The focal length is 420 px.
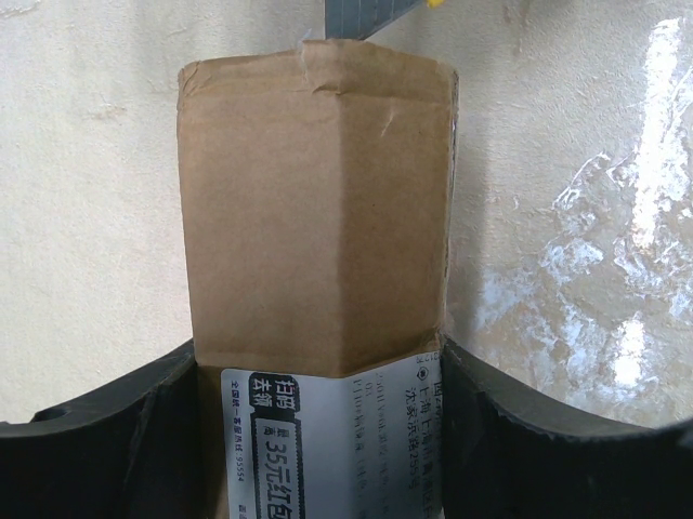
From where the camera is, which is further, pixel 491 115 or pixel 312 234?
pixel 491 115

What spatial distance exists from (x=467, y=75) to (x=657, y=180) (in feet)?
0.261

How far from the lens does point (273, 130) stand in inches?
3.65

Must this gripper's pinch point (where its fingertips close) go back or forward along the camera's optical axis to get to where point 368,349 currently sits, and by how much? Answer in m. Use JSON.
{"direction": "back", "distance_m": 0.051}

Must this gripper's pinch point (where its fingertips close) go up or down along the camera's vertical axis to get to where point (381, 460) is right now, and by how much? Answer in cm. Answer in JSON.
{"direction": "down", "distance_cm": 2.2}

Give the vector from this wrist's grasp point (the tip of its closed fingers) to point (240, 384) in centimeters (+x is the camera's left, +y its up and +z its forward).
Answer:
(1.8, -0.4, -4.9)

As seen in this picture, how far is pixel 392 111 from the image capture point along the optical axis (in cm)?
9.6

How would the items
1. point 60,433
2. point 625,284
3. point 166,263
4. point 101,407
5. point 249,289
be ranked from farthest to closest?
point 166,263 > point 625,284 > point 249,289 > point 101,407 > point 60,433

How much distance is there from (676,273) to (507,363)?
0.227 ft

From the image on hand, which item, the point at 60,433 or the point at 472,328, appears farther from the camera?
the point at 472,328

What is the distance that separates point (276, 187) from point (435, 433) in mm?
74

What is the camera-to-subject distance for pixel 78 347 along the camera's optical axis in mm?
248

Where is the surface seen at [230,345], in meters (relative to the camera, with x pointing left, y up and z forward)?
(0.029, -0.020, 0.100)

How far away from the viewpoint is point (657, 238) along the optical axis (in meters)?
0.151

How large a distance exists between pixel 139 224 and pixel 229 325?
15.4 cm

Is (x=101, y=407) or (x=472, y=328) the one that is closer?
(x=101, y=407)

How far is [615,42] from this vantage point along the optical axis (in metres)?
0.149

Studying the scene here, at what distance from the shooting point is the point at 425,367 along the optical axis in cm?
10.7

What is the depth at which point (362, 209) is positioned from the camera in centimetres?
9.3

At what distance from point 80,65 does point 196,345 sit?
205 millimetres

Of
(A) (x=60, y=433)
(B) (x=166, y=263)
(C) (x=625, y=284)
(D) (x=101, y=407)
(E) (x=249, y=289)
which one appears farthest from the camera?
(B) (x=166, y=263)

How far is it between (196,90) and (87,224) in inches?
7.04

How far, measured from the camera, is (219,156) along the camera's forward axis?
3.81 inches

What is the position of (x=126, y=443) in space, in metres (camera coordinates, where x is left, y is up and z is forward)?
(0.038, -0.030, 0.070)

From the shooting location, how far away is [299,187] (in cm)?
9.2

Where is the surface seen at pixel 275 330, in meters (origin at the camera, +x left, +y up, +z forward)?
(0.018, -0.015, 0.096)

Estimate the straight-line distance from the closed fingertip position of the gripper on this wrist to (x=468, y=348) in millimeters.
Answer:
64
